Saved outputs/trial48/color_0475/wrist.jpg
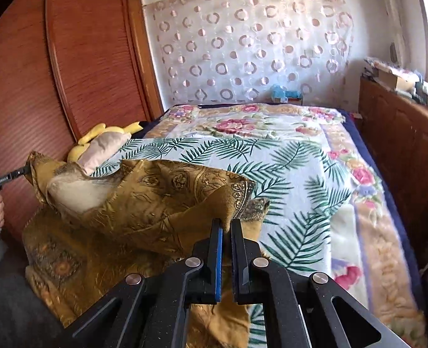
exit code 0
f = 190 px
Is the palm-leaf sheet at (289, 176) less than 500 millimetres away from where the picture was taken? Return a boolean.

true

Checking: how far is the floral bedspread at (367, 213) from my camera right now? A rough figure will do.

449 millimetres

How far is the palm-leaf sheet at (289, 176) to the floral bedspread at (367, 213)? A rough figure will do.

390 millimetres

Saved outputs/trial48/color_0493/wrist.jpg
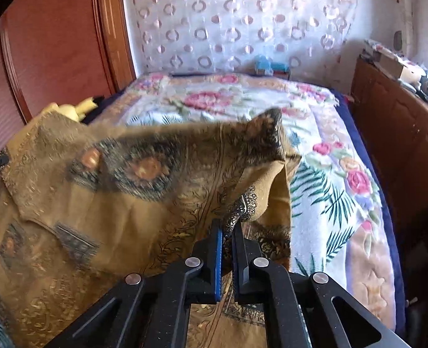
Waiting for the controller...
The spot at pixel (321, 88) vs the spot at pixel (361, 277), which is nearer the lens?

the spot at pixel (361, 277)

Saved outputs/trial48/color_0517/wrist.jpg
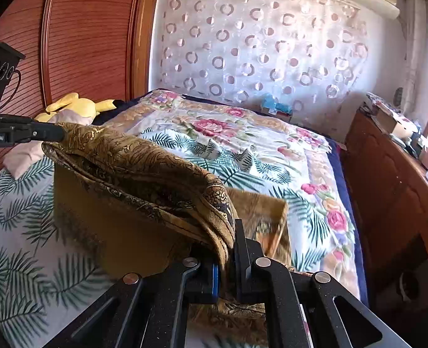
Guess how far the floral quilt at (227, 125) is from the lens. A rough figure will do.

1206 millimetres

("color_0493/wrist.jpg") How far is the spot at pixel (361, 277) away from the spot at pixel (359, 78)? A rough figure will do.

1733 millimetres

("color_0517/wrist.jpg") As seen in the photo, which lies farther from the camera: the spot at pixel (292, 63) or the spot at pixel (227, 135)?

the spot at pixel (292, 63)

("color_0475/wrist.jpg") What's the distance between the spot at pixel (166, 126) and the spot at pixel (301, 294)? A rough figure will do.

1336 millimetres

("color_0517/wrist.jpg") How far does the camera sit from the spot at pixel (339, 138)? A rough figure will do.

1753 millimetres

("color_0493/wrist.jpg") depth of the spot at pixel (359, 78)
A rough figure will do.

1225 millimetres

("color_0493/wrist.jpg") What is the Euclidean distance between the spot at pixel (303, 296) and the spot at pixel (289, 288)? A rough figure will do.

13 millimetres

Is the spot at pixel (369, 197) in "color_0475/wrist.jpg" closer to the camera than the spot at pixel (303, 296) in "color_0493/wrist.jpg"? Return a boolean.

false

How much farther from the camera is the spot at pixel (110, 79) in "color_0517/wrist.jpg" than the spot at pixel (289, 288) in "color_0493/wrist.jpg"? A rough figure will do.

980 millimetres

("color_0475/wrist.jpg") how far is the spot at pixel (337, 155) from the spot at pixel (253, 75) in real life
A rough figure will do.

1467 millimetres

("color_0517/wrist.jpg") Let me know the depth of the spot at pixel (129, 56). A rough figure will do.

1084 millimetres

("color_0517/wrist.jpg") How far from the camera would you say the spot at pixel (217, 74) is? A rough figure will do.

1854 millimetres

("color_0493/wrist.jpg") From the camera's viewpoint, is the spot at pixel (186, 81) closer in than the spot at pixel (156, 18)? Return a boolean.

true

